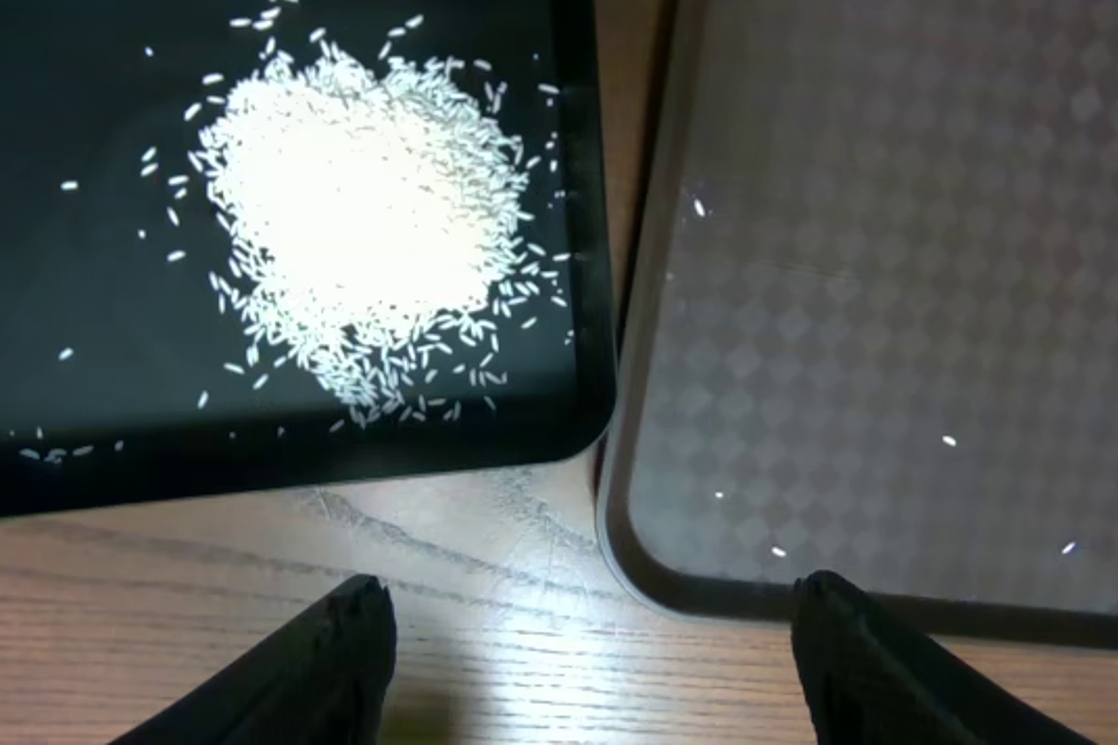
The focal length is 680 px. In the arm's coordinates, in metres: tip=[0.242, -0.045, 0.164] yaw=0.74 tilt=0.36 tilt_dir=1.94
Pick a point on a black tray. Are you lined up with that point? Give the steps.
Black tray: pixel (1, 464)
Where the gripper would land: (524, 402)
Error right in the picture ≈ -0.192 m
Error up in the picture ≈ -0.021 m
Picture right, in the arm's axes = (cos(yaw), sin(yaw)) = (cos(0.74), sin(0.74)) = (0.738, 0.674)
Picture up, in the arm's axes = (-sin(yaw), cos(yaw)) = (-0.674, 0.738)
Move = error right · picture right + error up · picture up = -0.192 · (0.738, 0.674) + (-0.021) · (-0.674, 0.738) = (-0.128, -0.145) m
Target = tip + move = (0.242, -0.045) + (-0.128, -0.145) = (0.114, -0.190) m
Length of the move = √((-0.128)² + (-0.145)²) = 0.193 m
Lined up (within 0.02 m)? 0.193 ≥ 0.02, so no
